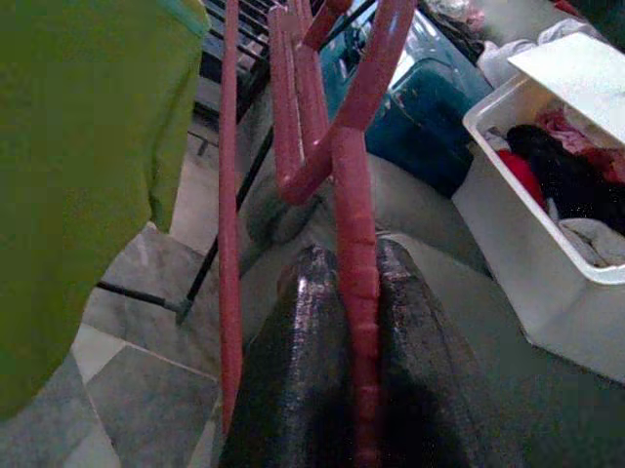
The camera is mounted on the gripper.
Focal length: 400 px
Question: How far away does the point at (536, 183) sit from the point where this was shot? Measure in cm. Tell me briefly.
Answer: Close to 56.1 centimetres.

Question: Give me the direct distance from the point at (536, 183) to the point at (561, 143). Measure in cm. Tell me briefly.
Answer: It comes to 6.2 centimetres.

Question: How far is the point at (561, 143) from where the picture was taken? Measure in cm. Tell me briefly.
Answer: Approximately 54.8 centimetres.

Question: distance camera the point at (17, 449)
Measure in cm. Tell me briefly.
Answer: Somewhere near 59.5 centimetres.

Question: Is the point at (618, 127) or the point at (404, 329) the nearer one? Tell me briefly.
Answer: The point at (404, 329) is closer to the camera.

Question: Is the point at (358, 154) more distant from the camera than 5.9 centimetres? Return a boolean.
Answer: True

